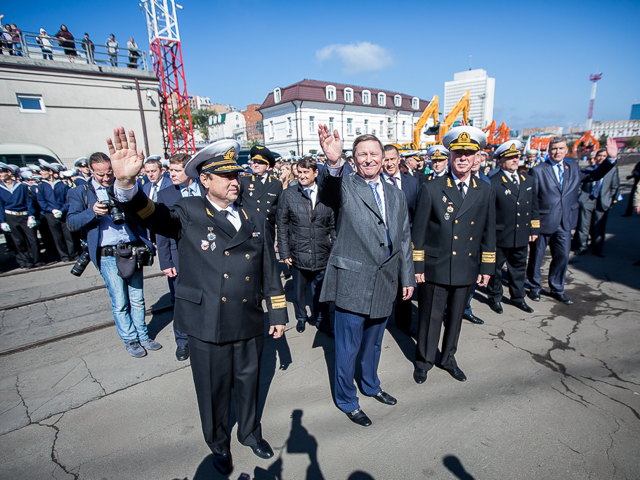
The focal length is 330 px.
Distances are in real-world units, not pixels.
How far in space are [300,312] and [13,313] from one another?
15.7 feet

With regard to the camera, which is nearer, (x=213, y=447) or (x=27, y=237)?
(x=213, y=447)

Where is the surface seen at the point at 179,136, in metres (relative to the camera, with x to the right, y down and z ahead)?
(-9.73, -7.18, 23.41)

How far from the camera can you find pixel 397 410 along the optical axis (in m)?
3.04

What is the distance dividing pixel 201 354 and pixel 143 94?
19487 millimetres

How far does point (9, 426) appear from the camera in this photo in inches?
122

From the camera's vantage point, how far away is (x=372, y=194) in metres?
2.69

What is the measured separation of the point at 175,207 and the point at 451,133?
287 cm

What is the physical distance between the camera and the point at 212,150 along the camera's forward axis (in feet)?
7.83

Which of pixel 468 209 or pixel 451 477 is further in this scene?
pixel 468 209

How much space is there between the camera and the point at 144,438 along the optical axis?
2.86 m

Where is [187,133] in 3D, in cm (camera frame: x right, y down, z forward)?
(-892, -715, 2270)

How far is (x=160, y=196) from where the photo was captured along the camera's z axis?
399 cm

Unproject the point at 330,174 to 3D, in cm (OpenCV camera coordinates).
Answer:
(8, -48, 246)

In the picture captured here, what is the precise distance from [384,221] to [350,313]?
2.76 ft

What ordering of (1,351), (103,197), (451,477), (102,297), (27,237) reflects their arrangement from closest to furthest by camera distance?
(451,477) → (103,197) → (1,351) → (102,297) → (27,237)

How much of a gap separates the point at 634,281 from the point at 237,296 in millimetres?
7053

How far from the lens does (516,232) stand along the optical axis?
473cm

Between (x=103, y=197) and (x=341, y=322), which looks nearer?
(x=341, y=322)

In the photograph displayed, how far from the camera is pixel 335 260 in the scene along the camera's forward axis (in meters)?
2.84

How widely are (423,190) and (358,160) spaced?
97cm

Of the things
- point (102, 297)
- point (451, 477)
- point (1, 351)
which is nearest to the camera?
point (451, 477)

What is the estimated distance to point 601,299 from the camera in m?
5.16
